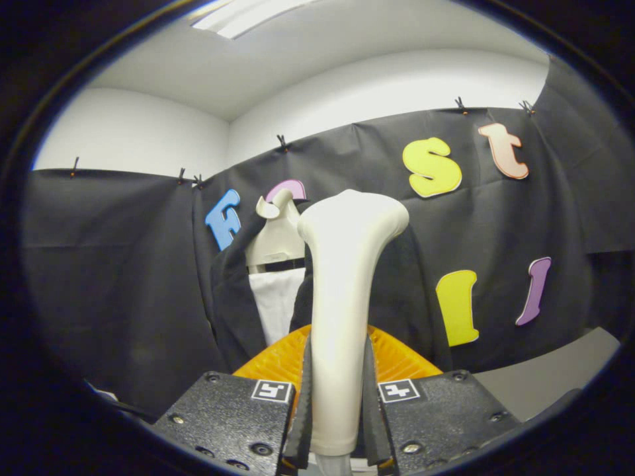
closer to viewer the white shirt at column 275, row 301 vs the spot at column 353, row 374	the spot at column 353, row 374
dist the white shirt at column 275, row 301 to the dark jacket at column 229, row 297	86 mm
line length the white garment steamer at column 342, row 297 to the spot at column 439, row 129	834 mm
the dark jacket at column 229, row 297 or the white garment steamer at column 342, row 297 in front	the white garment steamer
